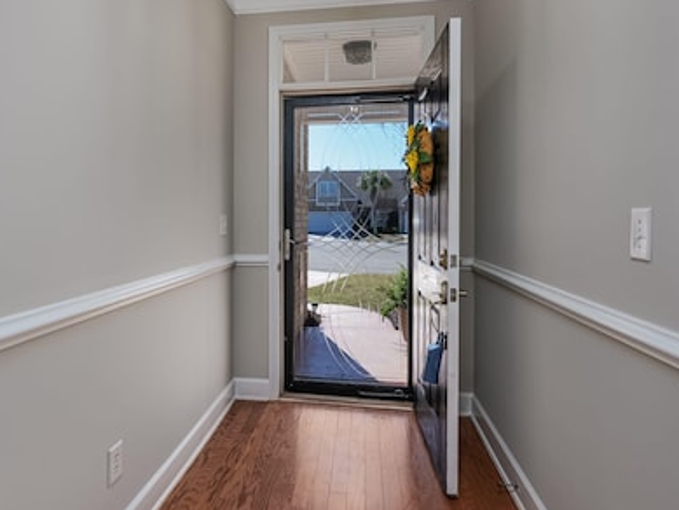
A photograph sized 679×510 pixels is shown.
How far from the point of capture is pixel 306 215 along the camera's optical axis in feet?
11.0

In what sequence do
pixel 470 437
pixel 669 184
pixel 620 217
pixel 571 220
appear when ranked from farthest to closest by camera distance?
1. pixel 470 437
2. pixel 571 220
3. pixel 620 217
4. pixel 669 184

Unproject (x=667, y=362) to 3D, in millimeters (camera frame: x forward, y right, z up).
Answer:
(1204, 708, -231)

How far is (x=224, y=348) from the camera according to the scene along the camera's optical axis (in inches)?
118

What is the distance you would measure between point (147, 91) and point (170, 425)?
4.73 ft

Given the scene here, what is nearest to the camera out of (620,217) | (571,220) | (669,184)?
(669,184)

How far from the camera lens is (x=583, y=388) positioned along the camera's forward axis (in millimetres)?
1652

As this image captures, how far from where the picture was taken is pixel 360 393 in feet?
10.9

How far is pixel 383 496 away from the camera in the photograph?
2210 mm

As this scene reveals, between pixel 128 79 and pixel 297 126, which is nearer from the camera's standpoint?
pixel 128 79

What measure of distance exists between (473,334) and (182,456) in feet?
6.00

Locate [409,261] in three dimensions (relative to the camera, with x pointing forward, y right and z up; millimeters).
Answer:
(3311, 434, -32)

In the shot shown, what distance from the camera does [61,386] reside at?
51.8 inches

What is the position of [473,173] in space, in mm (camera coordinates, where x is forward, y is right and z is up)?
(3048, 783, 498)

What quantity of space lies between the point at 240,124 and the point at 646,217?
7.96 ft

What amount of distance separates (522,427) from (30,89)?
2.21 meters

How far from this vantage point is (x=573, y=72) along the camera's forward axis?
166 cm

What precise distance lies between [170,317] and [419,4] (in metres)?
2.41

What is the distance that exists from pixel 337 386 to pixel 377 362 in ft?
1.04

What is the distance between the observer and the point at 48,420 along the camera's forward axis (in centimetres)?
125

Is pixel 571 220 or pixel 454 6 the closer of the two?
pixel 571 220

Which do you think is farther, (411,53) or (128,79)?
(411,53)

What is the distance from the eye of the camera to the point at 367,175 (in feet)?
10.6
